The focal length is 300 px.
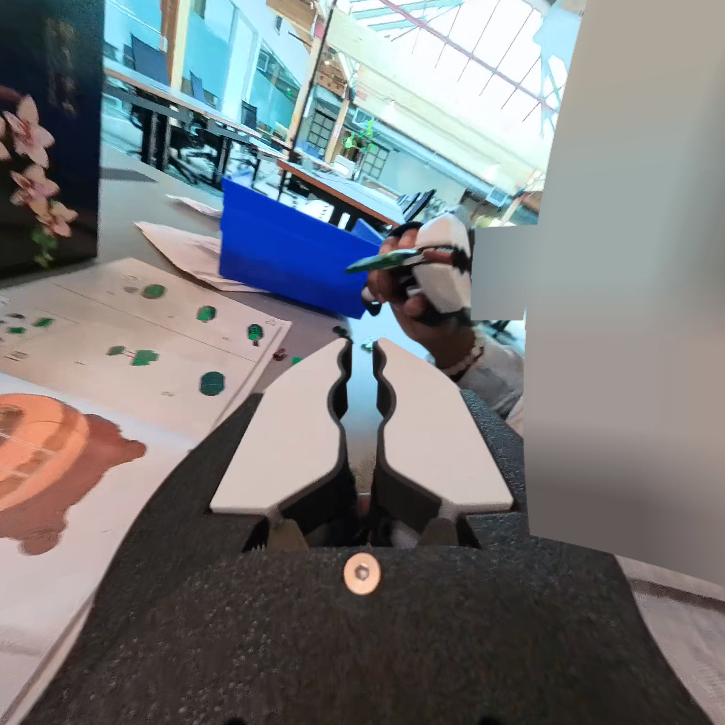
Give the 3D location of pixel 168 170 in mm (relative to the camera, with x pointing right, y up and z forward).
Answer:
(-1944, 1925, 3044)

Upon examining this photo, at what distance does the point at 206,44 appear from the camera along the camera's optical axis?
4.416m

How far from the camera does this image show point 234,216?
1.052ft

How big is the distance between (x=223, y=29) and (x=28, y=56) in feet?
22.355

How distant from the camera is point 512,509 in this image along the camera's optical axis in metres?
0.063

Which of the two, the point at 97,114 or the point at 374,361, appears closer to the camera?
the point at 374,361

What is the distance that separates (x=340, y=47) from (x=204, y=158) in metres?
3.208

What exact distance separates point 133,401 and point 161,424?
23 millimetres

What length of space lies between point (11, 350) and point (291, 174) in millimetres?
1829

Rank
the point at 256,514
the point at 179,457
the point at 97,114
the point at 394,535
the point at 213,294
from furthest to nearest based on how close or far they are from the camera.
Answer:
the point at 213,294, the point at 97,114, the point at 394,535, the point at 179,457, the point at 256,514

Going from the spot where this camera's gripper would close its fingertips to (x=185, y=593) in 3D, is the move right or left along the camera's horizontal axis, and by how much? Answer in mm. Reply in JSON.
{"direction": "left", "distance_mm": 28}

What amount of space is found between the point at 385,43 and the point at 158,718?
6896 millimetres

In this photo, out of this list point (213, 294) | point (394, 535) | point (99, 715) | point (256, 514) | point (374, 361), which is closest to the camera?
point (99, 715)

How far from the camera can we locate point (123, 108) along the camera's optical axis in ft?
11.801

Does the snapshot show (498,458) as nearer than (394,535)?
Yes

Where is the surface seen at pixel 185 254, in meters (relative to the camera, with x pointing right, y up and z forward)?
(-0.218, 0.133, 0.374)

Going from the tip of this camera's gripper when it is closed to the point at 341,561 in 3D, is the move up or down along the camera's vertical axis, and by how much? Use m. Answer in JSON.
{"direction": "down", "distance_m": 0.042}

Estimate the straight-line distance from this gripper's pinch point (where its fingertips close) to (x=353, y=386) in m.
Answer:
0.164

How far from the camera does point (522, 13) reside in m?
3.789

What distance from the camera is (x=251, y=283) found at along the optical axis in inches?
14.52

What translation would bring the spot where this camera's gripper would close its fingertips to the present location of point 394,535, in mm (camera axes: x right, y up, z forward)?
(19, -113, 40)

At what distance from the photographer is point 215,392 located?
216 mm

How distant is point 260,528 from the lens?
0.061m

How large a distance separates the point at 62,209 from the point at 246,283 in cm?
16.3

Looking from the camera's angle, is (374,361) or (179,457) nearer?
(374,361)

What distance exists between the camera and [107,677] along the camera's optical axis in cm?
4.0

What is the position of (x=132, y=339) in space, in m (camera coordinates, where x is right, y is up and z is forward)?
(-0.168, 0.017, 0.223)
